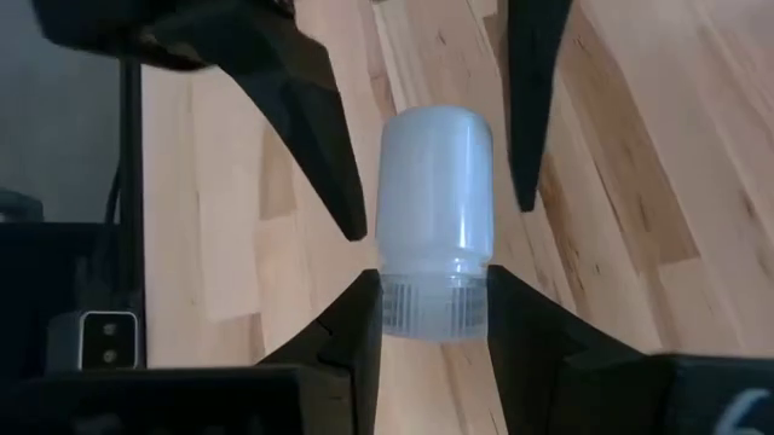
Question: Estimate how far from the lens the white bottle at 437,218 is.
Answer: 10.2 centimetres

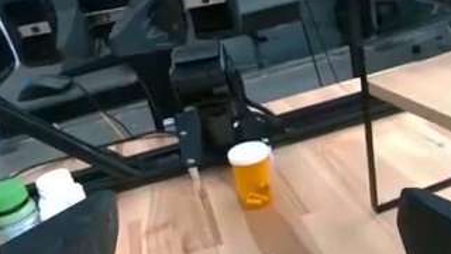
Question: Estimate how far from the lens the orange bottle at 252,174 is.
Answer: 50.6 centimetres

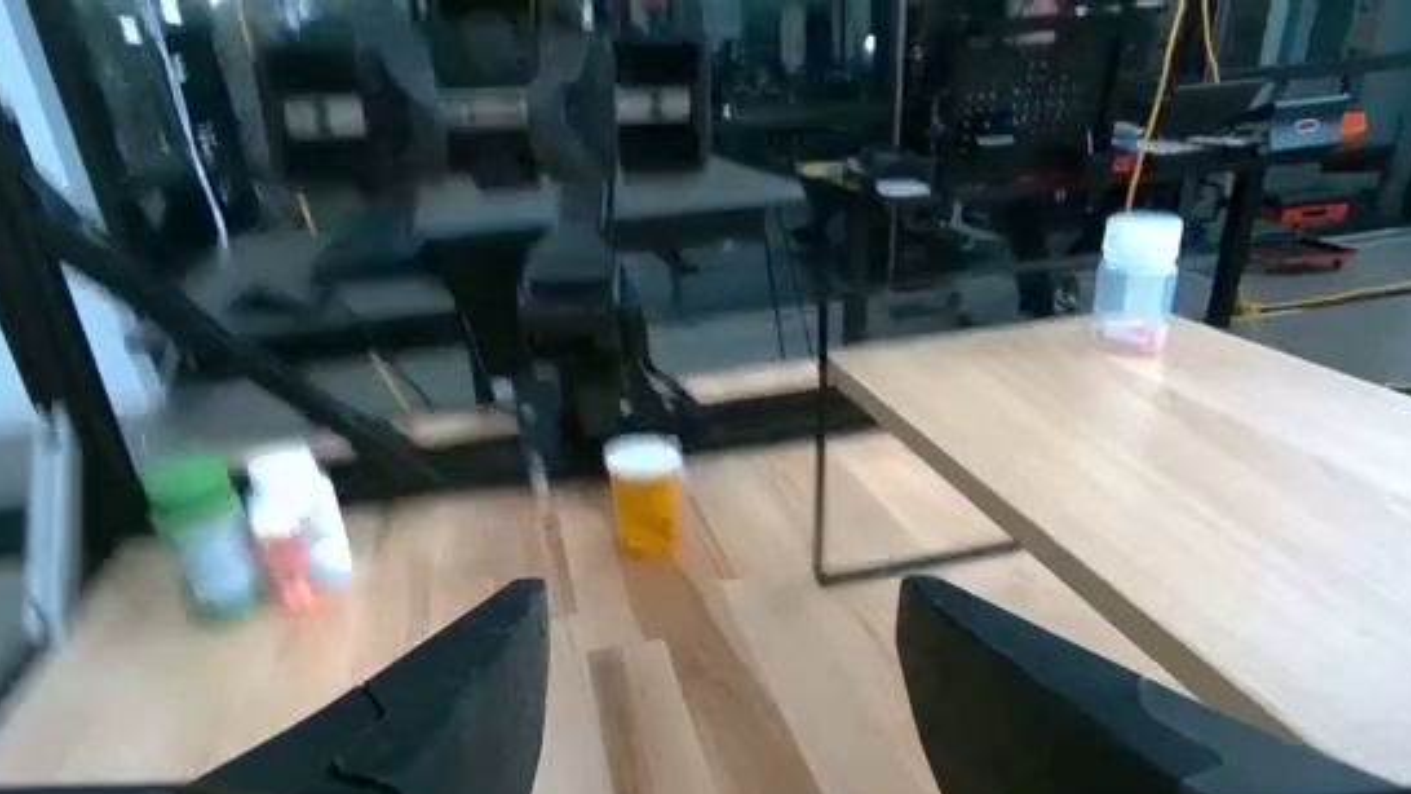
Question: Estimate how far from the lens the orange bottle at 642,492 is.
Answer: 52.0 centimetres

